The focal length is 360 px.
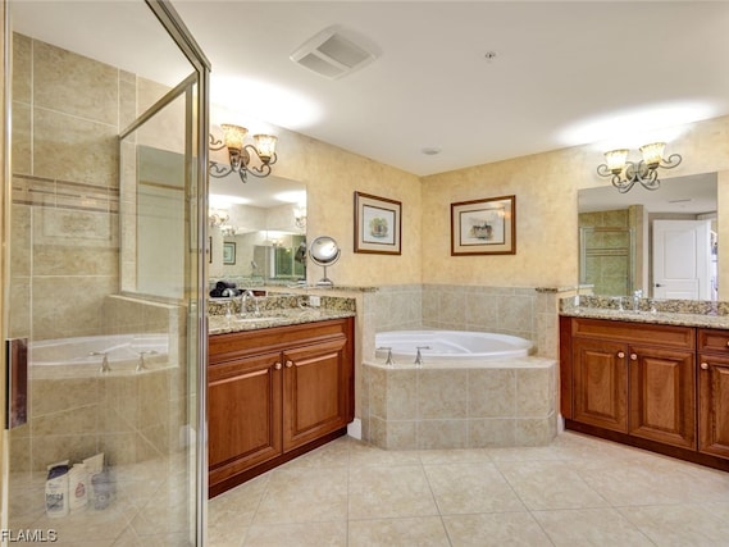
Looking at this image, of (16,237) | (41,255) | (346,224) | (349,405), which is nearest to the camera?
(16,237)

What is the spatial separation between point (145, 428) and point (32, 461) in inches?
15.3

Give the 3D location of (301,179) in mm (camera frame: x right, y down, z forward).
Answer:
(-492, -745, 2861)

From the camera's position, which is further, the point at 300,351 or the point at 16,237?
the point at 300,351

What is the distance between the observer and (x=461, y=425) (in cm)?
233

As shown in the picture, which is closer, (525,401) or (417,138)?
(525,401)

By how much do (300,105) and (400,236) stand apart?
1744mm

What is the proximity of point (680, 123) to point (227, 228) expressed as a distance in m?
3.35

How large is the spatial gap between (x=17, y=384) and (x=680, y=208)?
3.67 m

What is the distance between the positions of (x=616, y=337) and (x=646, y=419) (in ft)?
1.75

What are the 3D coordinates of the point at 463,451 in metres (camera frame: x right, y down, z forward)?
(0.65, 1.16, 2.28)

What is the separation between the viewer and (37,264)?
1641 millimetres

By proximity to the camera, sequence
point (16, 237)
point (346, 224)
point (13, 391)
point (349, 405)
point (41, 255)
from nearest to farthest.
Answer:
point (13, 391) < point (16, 237) < point (41, 255) < point (349, 405) < point (346, 224)

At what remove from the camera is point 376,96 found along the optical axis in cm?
221

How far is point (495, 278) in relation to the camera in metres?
3.47

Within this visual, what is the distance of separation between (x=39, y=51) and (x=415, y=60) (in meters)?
1.75

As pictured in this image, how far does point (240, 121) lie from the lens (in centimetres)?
248

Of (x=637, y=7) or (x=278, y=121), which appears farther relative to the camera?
(x=278, y=121)

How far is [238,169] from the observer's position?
2.47 m

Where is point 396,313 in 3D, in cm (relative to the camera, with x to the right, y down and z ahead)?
(34, 41, 363)

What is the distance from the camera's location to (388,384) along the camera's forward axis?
235 cm

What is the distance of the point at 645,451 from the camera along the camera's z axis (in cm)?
222

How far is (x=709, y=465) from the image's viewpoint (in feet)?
6.58
